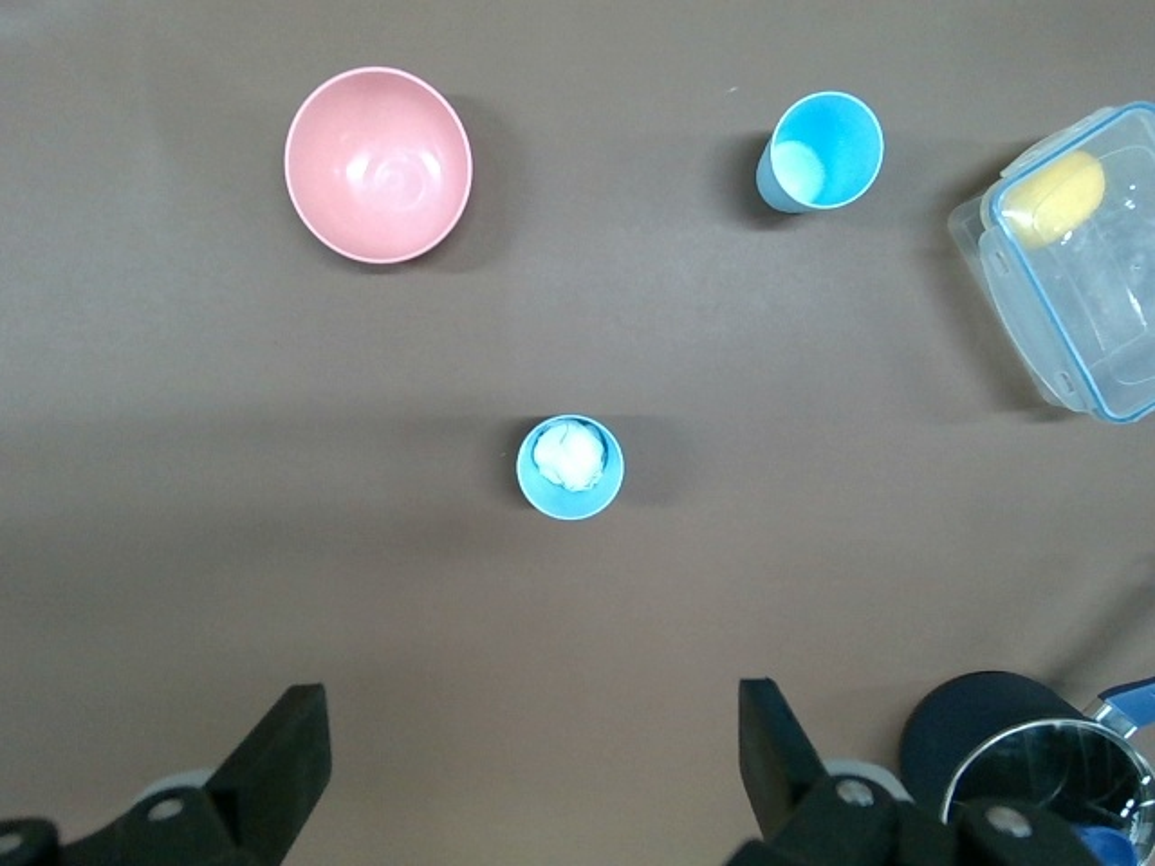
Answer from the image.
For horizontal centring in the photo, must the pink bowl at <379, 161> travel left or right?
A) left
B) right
B)
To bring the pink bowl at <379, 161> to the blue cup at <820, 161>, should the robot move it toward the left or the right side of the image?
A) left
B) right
B)
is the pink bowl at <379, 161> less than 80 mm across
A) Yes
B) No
B)
